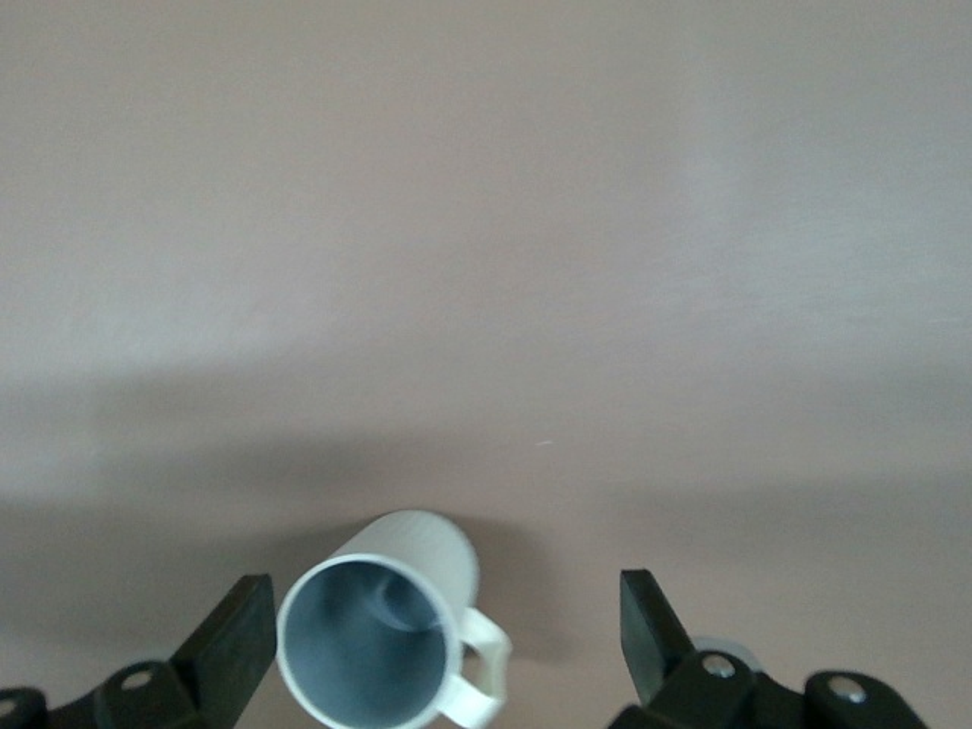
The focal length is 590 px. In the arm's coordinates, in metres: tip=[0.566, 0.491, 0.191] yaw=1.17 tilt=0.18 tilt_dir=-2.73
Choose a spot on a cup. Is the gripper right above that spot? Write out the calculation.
Cup: pixel (368, 643)
Spot straight below the gripper: (508, 470)
Offset right in the picture: about -0.071 m
Offset up in the picture: about -0.083 m
Picture right, in the arm's axes = (cos(yaw), sin(yaw)) = (cos(1.17), sin(1.17)) = (0.390, 0.921)
Picture up, in the arm's axes = (-sin(yaw), cos(yaw)) = (-0.921, 0.390)
Move = offset right * picture right + offset up * picture up = -0.071 * (0.390, 0.921) + (-0.083) * (-0.921, 0.390) = (0.049, -0.098) m
Target = tip + move = (0.566, 0.491) + (0.049, -0.098) = (0.615, 0.393) m
Length of the move = sqrt(0.049^2 + (-0.098)^2) = 0.110 m
Lined up (within 0.02 m)? 0.110 >= 0.02, so no
